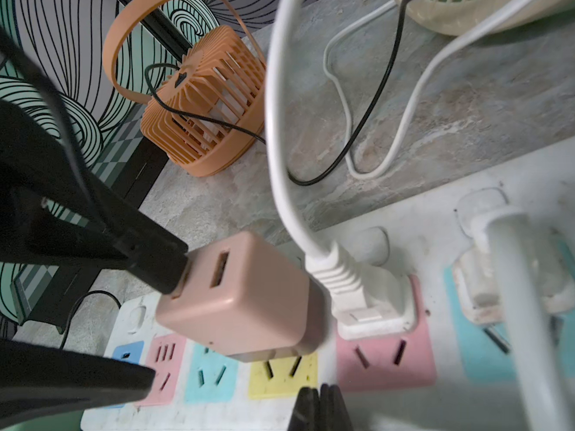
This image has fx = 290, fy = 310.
What's the offset between my fingertips and the pinkish adapter, per axis of my own frame?
Answer:
Left: 2.2 cm; up: 2.6 cm; forward: 1.2 cm.
What's the offset between my fingertips and the orange fan, per axis of my own frame?
Answer:
Left: 9.1 cm; up: 7.9 cm; forward: 22.7 cm.
